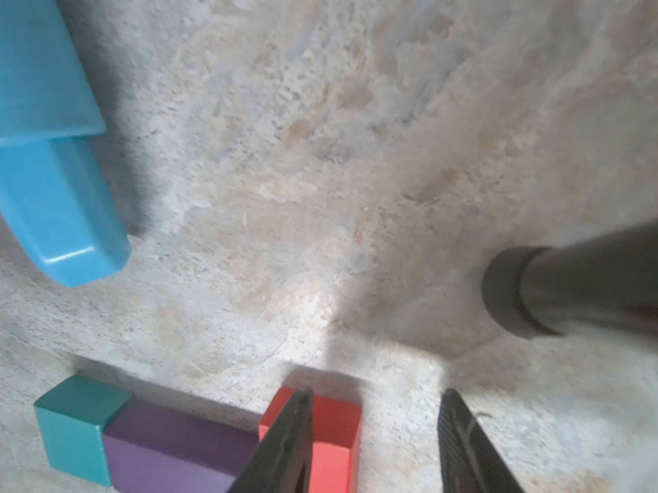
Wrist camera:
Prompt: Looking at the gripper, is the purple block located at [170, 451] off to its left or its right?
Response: left

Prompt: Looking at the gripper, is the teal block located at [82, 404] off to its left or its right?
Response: left

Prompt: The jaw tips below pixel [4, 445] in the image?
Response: no

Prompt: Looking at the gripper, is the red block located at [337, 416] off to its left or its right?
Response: left

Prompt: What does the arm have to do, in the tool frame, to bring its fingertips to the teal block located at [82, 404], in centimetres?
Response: left: 11.3, down: 2.9 and forward: 1.9

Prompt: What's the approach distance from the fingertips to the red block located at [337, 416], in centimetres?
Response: 0.6

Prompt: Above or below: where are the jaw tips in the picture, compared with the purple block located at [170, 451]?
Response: above

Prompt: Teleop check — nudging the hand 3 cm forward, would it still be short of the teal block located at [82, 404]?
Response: no

